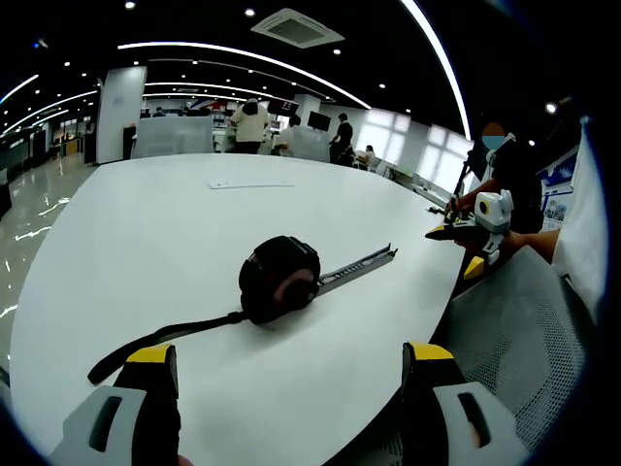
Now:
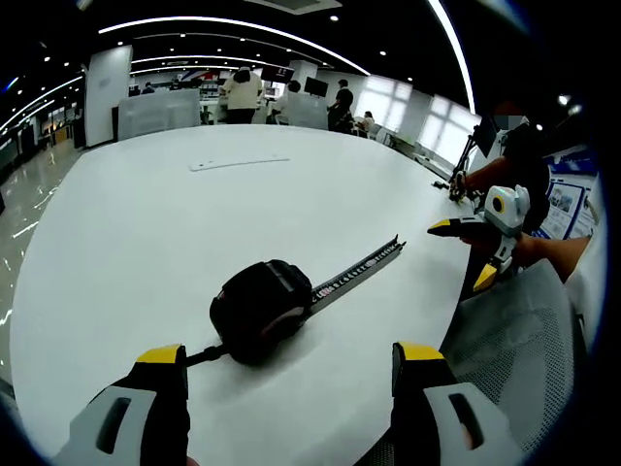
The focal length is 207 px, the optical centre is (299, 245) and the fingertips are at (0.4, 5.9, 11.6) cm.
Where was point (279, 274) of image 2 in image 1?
[296, 242]
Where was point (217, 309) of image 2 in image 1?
[248, 269]
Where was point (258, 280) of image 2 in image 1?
[279, 246]
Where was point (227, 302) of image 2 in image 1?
[256, 263]
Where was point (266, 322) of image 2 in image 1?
[284, 277]
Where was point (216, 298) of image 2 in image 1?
[248, 261]
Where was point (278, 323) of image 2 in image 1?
[293, 283]
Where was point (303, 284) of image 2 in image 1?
[313, 253]
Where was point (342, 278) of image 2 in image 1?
[342, 271]
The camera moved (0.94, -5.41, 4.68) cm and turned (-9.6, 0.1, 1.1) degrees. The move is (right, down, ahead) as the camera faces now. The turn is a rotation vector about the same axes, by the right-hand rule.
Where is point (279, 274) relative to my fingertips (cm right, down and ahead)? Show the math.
In image 1: (296, 242)
Lens distortion: small
Without the rotation = (296, 242) rotated by (9.6, -0.1, -1.1) degrees = (295, 207)
Shift in y = 207 − 274 = -67 px
Pixels from centre = 207 − 245 = -38 px
Depth = (focal length × move down − pixels from centre × move ahead) ÷ shift = (207 × (-5.41) − (-38) × 4.68) ÷ (-67) = (-1119.87 − (-177.84)) ÷ (-67) = -942.03 ÷ (-67) = 14.1 cm
Right of the camera = (x − centre x) × depth ÷ focal length = (279 − 299) × 14.1 ÷ 207 = -1.4 cm
Down from the camera = (y − centre y) × depth ÷ focal length = (274 − 245) × 14.1 ÷ 207 = 2.0 cm
Offset = (right, down, depth) − fingertips = (-1.4, 2.0, 14.1) − (0.4, 5.9, 11.6) = (-1.8, -3.9, 2.5) cm
Would closing now pinch that exact spot? no
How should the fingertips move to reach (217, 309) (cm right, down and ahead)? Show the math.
In image 1: (248, 269)
Lens distortion: small
Without the rotation = (248, 269) rotated by (9.6, -0.1, -1.1) degrees = (248, 235)
Shift in y = 235 − 309 = -74 px
Pixels from centre = 235 − 245 = -10 px
Depth = (focal length × move down − pixels from centre × move ahead) ÷ shift = (207 × (-5.41) − (-10) × 4.68) ÷ (-74) = (-1119.87 − (-46.8)) ÷ (-74) = -1073.07 ÷ (-74) = 14.5 cm
Right of the camera ≈ -6.3 cm
Down from the camera ≈ 4.9 cm
Offset = (right, down, depth) − fingertips = (-6.3, 4.9, 14.5) − (0.4, 5.9, 11.6) = (-6.7, -1.0, 2.9) cm
Would closing now pinch that exact spot? no
